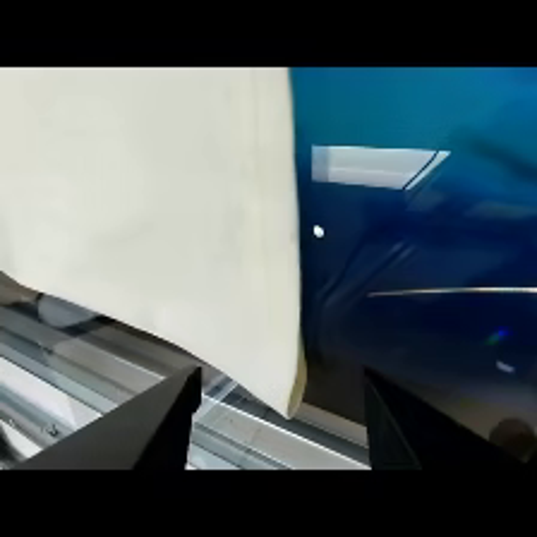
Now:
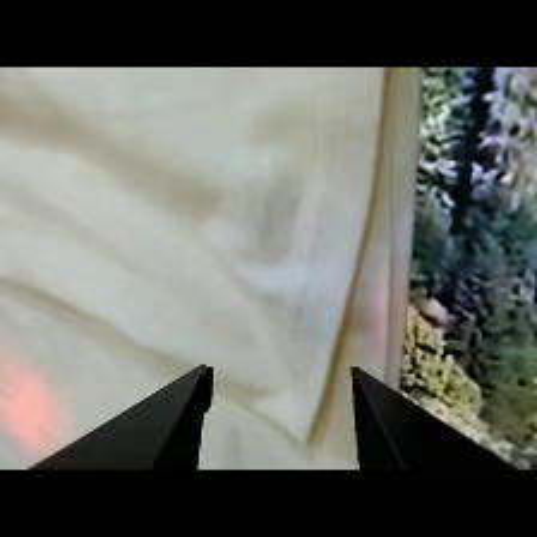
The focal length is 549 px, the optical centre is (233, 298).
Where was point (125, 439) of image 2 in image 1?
on the gripper
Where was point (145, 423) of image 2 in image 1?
on the gripper
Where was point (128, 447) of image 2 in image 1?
on the gripper
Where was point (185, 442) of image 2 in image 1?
on the gripper
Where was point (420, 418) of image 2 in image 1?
on the gripper
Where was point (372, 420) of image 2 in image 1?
on the gripper
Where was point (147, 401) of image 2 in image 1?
on the gripper
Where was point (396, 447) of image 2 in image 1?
on the gripper
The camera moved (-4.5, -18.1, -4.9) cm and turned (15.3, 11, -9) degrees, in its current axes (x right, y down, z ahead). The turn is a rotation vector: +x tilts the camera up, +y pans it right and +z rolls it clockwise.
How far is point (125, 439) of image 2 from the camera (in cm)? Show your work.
In image 1: it moves with the camera, so can't triangulate
Depth ≈ 11.4 cm
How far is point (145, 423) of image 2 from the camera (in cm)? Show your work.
In image 1: it moves with the camera, so can't triangulate
Depth ≈ 12.3 cm
